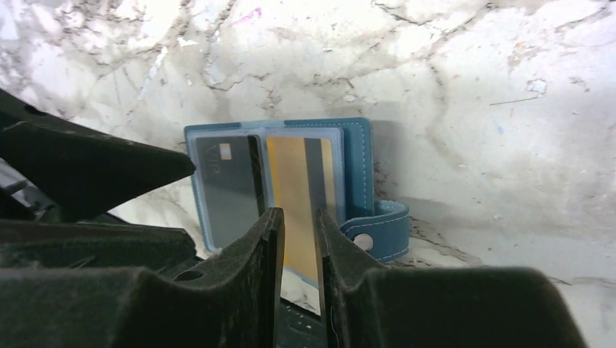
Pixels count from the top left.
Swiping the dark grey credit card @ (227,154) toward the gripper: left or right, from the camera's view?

Right

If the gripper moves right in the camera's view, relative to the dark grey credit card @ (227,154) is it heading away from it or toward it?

Away from it

